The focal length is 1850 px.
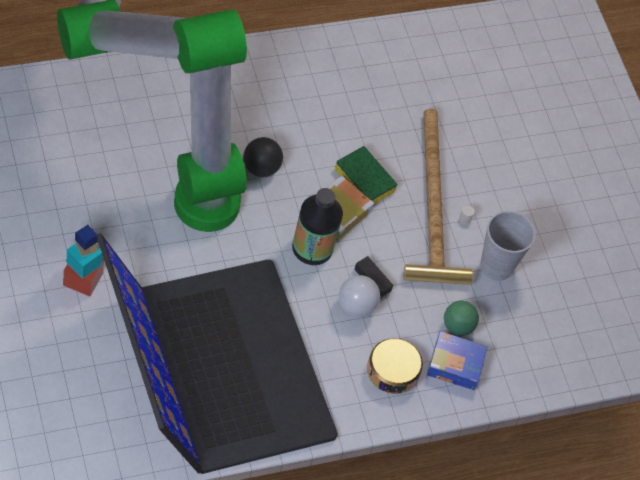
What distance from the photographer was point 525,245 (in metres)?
3.009

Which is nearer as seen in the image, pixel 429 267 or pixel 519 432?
pixel 429 267

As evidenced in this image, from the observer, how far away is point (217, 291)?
9.678 feet

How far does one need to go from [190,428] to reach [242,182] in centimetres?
40.9

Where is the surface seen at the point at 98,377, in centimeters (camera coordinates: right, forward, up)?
(-34.2, 285.4, -21.2)

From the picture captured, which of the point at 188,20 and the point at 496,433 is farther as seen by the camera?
the point at 496,433

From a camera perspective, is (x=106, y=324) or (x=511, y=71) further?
(x=511, y=71)

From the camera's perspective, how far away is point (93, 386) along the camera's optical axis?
284.5 centimetres

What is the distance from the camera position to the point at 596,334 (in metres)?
3.021

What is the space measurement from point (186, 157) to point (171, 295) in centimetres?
22.0

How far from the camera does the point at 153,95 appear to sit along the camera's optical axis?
3152 millimetres

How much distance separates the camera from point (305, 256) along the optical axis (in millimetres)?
2998

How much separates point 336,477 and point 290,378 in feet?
2.838

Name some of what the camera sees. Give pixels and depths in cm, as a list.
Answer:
- ball [461,318]: 294.0 cm
- box [457,360]: 292.6 cm

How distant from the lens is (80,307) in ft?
9.564

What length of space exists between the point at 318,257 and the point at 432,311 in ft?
0.672

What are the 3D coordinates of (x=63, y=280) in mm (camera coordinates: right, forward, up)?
(-405, 2918, -64)

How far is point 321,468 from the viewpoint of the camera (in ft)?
12.183
